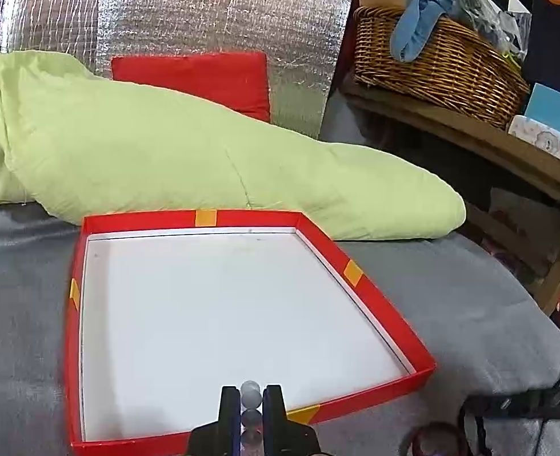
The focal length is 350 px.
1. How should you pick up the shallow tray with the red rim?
Grip it firmly by its raised red rim and keep it level as you lift.
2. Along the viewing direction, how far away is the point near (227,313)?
0.289 m
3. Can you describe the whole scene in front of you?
A shallow white tray with a red rim and yellow-orange patches lies on a grey cloth surface, with the dark gripper at the bottom edge. Behind it are a long pale green padded cloth, a red cushion-like object and a shiny silver quilted sheet. At the upper right, a woven basket holding a blue cloth and other items sits on a wooden shelf.
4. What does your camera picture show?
It shows a red-rimmed white tray on a grey cloth surface, with soft furnishings behind it and a filled wicker basket on a shelf to the right.
